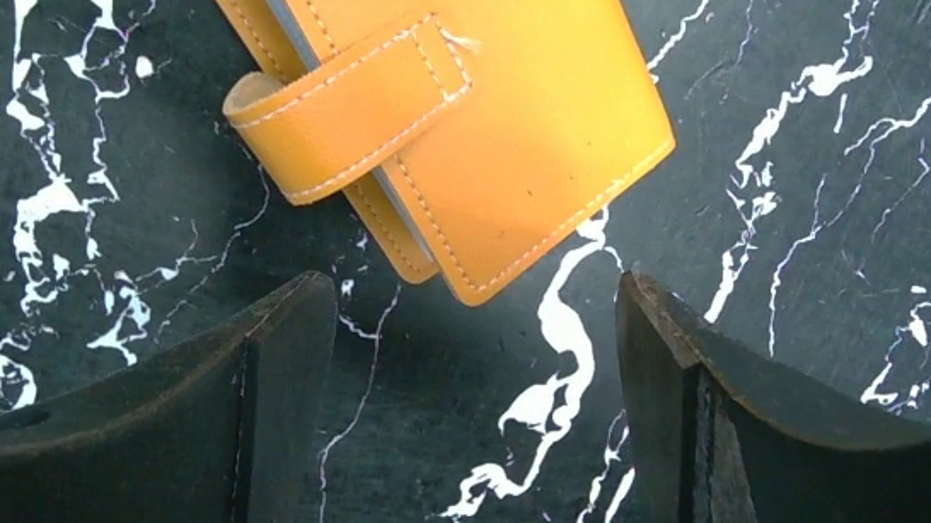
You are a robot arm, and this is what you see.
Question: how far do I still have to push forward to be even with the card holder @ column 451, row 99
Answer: About 29 mm

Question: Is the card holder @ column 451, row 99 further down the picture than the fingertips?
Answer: No

